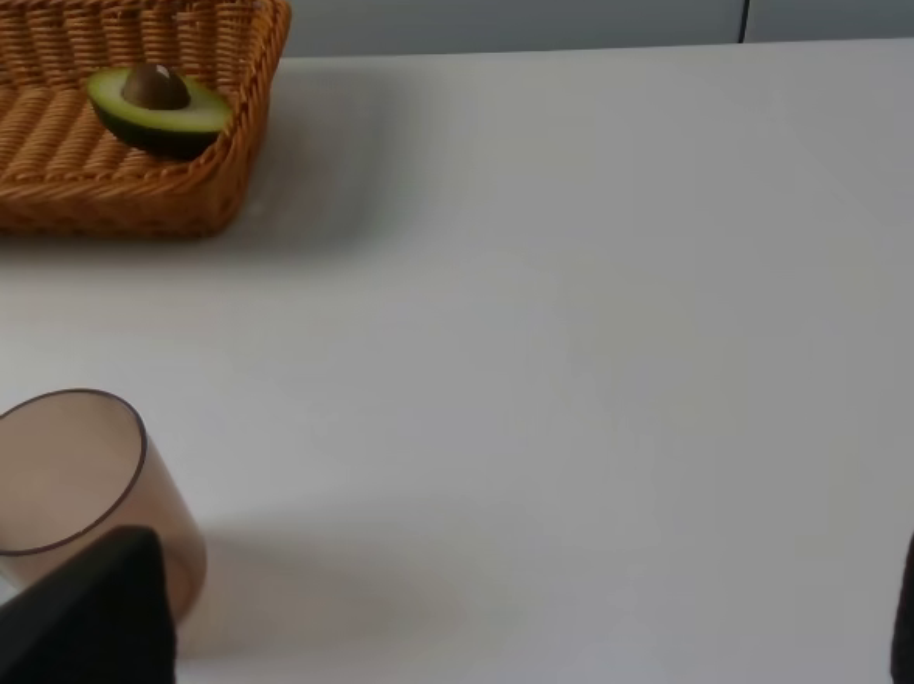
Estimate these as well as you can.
Distance from the claw tips to the basket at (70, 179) is estimated at 44.2 centimeters.
